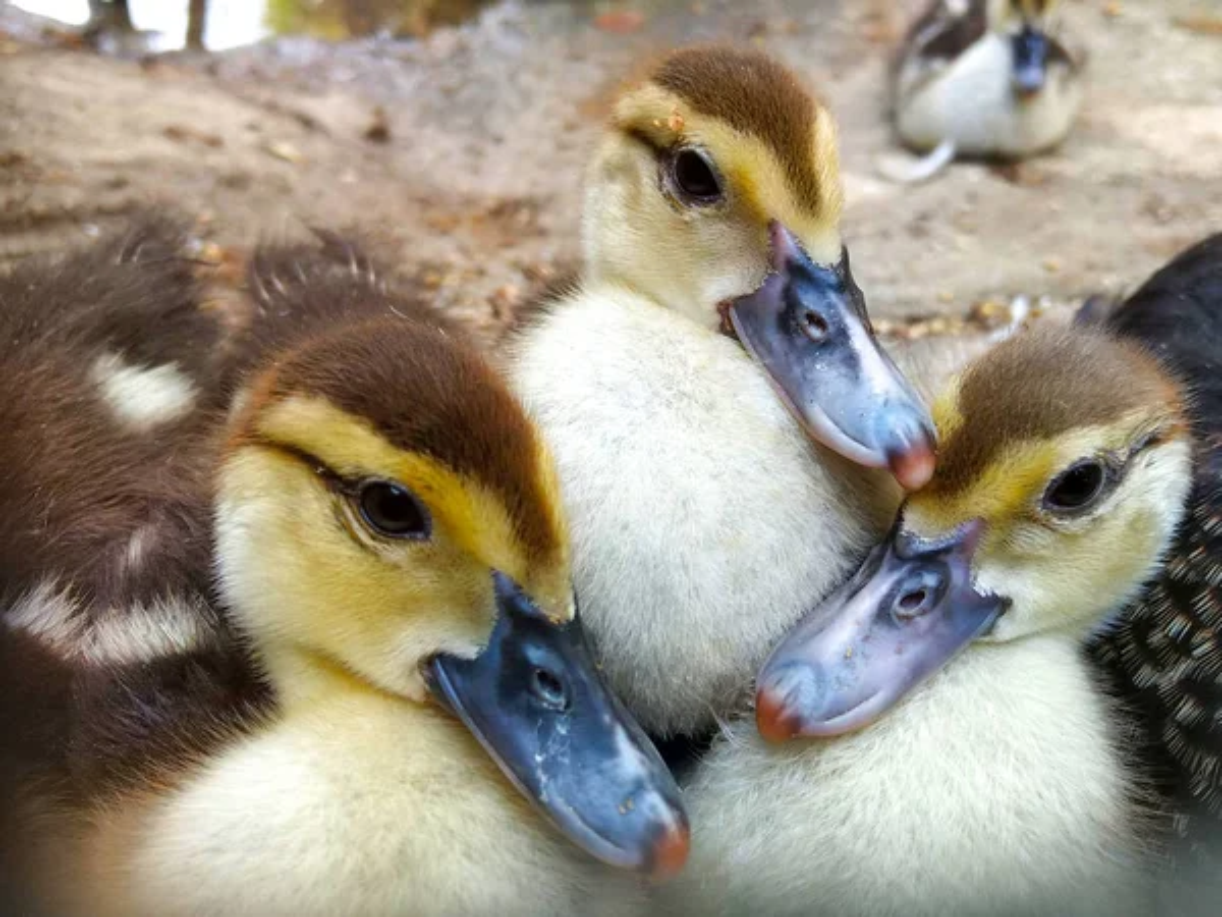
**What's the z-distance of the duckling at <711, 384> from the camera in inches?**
~10.4 inches.

